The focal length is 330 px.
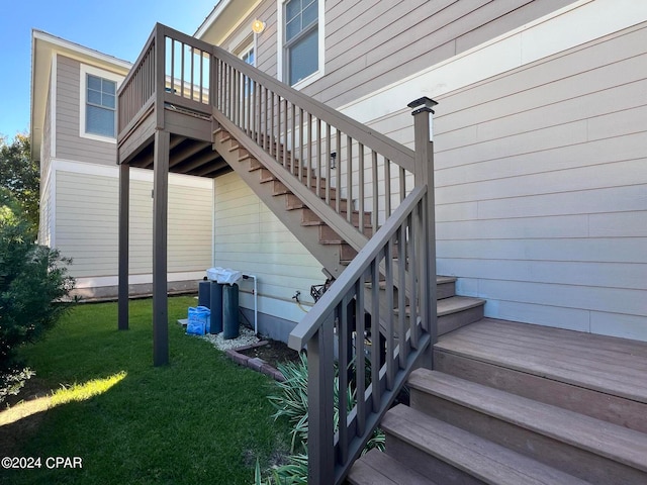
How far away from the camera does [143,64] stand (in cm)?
449

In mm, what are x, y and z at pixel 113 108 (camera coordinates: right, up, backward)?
(-5741, 3666, -9047)

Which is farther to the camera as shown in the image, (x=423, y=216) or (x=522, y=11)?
(x=522, y=11)

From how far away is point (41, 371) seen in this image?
3.71 meters

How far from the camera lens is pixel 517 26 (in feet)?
8.66

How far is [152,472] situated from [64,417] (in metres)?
1.25

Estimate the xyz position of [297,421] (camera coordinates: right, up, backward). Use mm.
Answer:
(-204, -1420, -2615)

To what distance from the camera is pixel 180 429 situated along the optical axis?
98.7 inches

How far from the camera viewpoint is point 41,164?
1194 cm

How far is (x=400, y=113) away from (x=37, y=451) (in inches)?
162

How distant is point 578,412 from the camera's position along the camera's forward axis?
149cm

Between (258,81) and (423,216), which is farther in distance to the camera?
(258,81)

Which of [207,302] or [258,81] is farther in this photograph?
[207,302]

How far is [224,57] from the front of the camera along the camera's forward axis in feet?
13.6

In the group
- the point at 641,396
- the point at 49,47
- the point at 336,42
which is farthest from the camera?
the point at 49,47

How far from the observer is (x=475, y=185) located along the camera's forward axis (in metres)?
2.84

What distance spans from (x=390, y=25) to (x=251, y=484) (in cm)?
427

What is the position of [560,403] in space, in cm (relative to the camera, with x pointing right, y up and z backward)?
(110, -75, -154)

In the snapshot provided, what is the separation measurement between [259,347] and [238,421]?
2.05 meters

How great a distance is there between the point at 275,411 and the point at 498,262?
88.1 inches

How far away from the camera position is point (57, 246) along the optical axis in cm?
794

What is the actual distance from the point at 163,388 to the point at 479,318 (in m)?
2.99

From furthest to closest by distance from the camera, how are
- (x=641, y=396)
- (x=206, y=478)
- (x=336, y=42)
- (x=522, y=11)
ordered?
(x=336, y=42) → (x=522, y=11) → (x=206, y=478) → (x=641, y=396)
